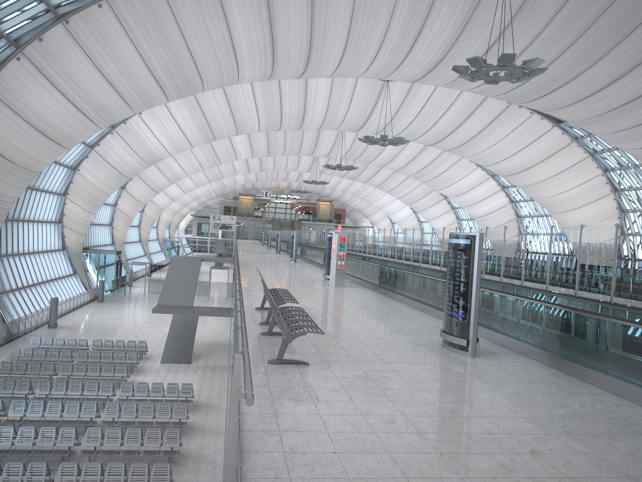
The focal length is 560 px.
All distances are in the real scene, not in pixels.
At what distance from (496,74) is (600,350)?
20132 millimetres

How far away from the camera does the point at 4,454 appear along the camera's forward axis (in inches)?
577

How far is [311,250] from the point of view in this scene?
114ft

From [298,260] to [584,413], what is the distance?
3139 centimetres

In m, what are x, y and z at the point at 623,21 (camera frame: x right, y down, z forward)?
(15.00, -10.87, 27.57)

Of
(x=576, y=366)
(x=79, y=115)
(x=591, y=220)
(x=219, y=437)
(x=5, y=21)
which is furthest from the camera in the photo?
(x=591, y=220)

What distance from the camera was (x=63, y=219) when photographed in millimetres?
45233

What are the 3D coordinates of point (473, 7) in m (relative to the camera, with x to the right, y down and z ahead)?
(7.46, -11.43, 27.29)

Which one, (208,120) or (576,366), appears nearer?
(576,366)

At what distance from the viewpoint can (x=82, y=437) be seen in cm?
1718

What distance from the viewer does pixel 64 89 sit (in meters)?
26.6

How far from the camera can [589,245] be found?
9.95 metres

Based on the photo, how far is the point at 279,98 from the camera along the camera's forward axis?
44.9 m

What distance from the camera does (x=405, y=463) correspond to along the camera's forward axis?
4.21 metres

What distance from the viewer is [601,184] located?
4968cm

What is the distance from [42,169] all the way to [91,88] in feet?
22.1

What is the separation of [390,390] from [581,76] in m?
30.7

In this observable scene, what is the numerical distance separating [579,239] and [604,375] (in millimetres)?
3876

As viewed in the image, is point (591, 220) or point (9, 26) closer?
point (9, 26)

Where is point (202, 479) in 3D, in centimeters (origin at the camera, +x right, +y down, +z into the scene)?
(-315, 635, 1480)

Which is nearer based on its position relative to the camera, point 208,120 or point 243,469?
point 243,469

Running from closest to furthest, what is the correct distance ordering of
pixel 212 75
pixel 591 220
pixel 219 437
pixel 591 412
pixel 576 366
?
pixel 591 412
pixel 576 366
pixel 219 437
pixel 212 75
pixel 591 220

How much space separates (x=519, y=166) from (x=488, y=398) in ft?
162
